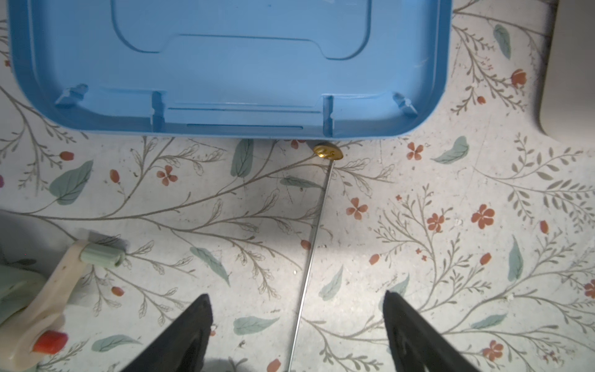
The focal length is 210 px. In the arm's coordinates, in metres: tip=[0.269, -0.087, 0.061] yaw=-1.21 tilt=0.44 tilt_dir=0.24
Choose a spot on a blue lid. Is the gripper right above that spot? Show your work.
Blue lid: at (304, 68)
Going straight down, the gripper lands at: (291, 263)
Gap right in the image ≈ 0.009 m
Gap up in the image ≈ 0.120 m
Image right, in the arm's axes = (cos(yaw), sin(yaw)) = (cos(-1.21), sin(-1.21)) = (0.353, -0.936)
Image up, in the arm's axes = (-sin(yaw), cos(yaw)) = (0.936, 0.353)
Move = gap right × image right + gap up × image up = 0.009 × (0.353, -0.936) + 0.120 × (0.936, 0.353) = (0.115, 0.034) m
Goal = tip + move = (0.269, -0.087) + (0.115, 0.034) = (0.384, -0.053) m
Length of the move = √(0.115² + 0.034²) = 0.120 m
Lined up (within 0.02 m)? 0.120 ≥ 0.02, so no
